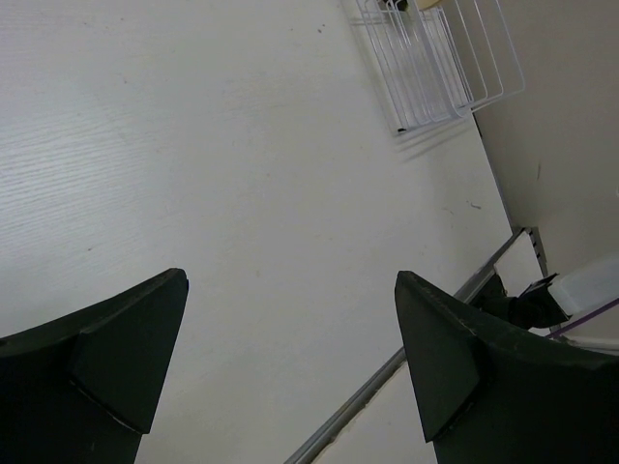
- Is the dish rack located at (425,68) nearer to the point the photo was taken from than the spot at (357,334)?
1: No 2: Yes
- 1
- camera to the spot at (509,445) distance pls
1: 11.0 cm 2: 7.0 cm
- 2
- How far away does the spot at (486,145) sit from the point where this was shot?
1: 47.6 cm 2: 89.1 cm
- 2
